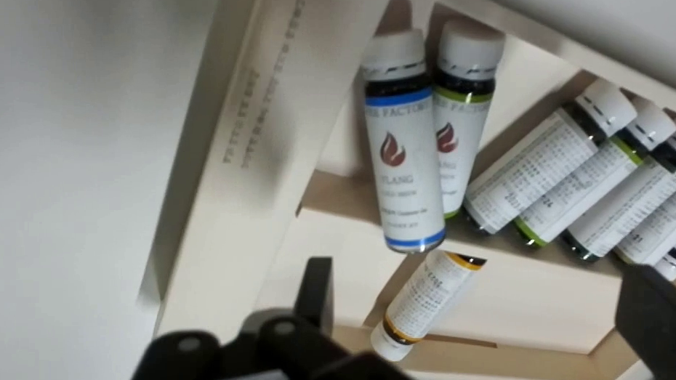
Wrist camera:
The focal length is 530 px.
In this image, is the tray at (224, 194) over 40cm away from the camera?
Nope.

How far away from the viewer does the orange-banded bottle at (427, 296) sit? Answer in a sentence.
The orange-banded bottle at (427, 296) lies at roughly 25.1cm from the camera.

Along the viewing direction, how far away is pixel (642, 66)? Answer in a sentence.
Pixel (642, 66) sits 21.8cm from the camera.

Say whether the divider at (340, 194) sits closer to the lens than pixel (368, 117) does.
Nope.

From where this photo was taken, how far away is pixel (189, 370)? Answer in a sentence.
The estimated depth of pixel (189, 370) from the camera is 10.0cm.

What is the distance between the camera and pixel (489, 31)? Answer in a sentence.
Along the camera's viewing axis, pixel (489, 31) is 18.0cm out.

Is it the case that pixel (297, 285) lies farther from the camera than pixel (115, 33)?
Yep.

